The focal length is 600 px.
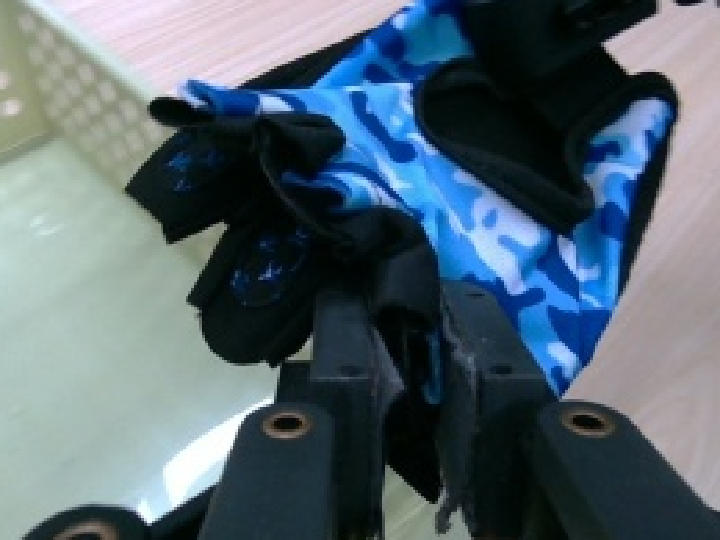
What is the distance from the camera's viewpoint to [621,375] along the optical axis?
0.280 meters

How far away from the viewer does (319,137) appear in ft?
0.305

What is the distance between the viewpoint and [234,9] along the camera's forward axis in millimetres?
410

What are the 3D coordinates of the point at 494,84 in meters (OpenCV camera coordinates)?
(0.030, -0.042, 0.136)

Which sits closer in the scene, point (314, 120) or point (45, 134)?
point (314, 120)

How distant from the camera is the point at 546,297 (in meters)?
0.123

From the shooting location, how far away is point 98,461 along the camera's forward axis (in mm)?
225

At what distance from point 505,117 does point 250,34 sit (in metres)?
0.305

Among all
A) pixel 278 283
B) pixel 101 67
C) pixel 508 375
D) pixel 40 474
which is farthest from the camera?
pixel 101 67

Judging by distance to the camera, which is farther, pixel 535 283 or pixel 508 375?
pixel 535 283

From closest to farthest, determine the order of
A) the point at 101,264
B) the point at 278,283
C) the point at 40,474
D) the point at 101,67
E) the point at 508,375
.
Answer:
the point at 508,375 < the point at 278,283 < the point at 40,474 < the point at 101,67 < the point at 101,264

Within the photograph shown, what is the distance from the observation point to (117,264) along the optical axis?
0.911ft

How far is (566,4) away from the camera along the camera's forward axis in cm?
12.3

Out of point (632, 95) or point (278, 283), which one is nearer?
point (278, 283)

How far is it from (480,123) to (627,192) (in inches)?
1.35

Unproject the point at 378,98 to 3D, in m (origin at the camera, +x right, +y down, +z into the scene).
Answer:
(0.004, -0.035, 0.124)

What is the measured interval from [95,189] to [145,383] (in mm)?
113

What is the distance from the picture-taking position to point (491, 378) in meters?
0.065

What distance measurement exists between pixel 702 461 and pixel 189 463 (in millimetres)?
217

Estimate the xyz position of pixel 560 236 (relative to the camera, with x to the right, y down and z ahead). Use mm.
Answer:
(42, -7, 128)

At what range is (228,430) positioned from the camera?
239 mm

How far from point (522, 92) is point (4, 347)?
0.226m

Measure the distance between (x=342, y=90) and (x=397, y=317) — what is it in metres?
0.056
